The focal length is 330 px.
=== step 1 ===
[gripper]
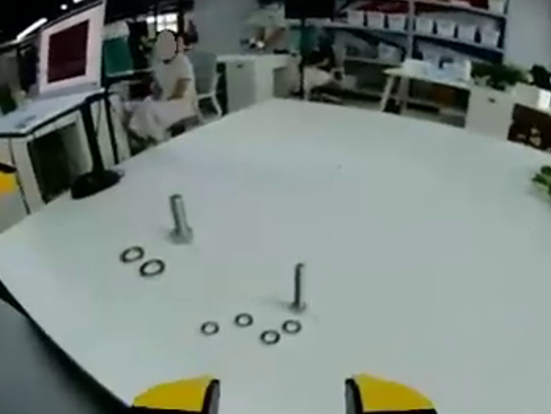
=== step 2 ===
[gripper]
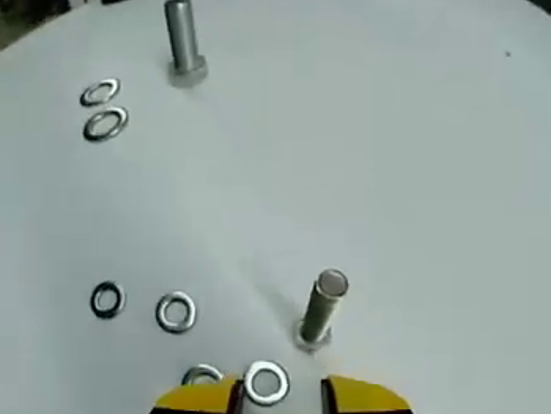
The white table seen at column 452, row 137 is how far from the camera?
21.2 centimeters
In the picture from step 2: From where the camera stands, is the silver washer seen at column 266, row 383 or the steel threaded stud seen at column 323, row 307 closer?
the steel threaded stud
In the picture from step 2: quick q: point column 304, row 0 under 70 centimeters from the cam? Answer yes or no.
yes
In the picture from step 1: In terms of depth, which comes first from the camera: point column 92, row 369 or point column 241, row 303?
point column 92, row 369
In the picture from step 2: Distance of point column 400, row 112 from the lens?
22.4 centimeters
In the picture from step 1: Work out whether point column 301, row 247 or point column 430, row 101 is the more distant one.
point column 430, row 101
